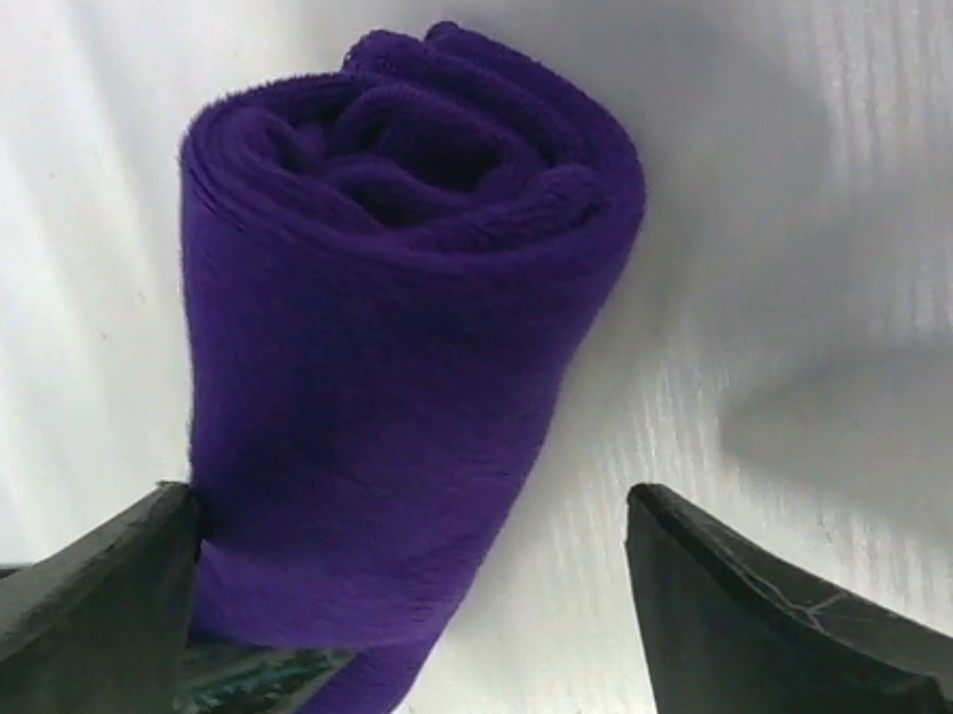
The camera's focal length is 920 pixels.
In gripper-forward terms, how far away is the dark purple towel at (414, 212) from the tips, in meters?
0.014 meters
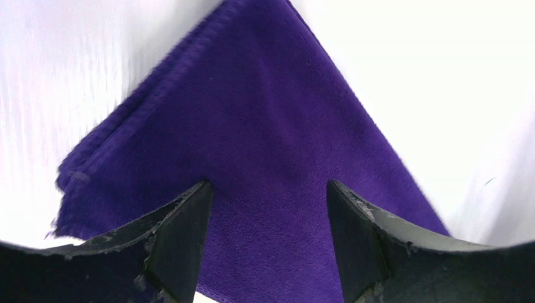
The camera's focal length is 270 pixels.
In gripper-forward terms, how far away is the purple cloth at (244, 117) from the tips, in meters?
0.029 meters
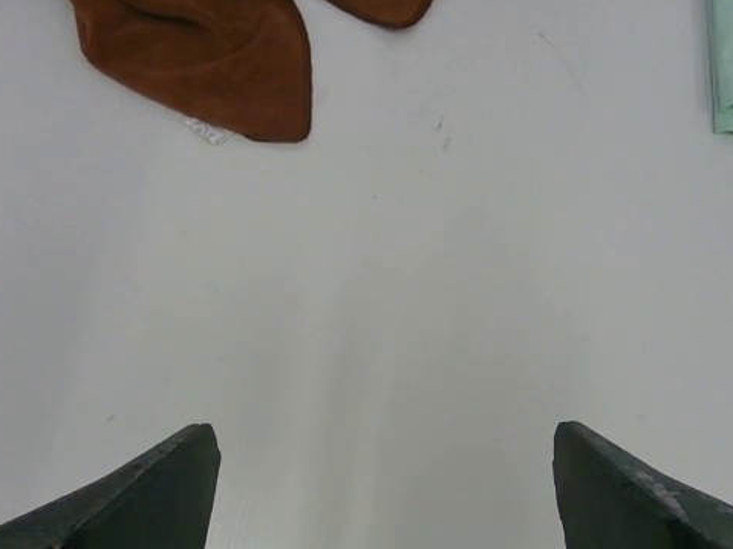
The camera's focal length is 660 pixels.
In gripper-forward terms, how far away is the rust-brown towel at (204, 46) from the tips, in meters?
0.347 meters
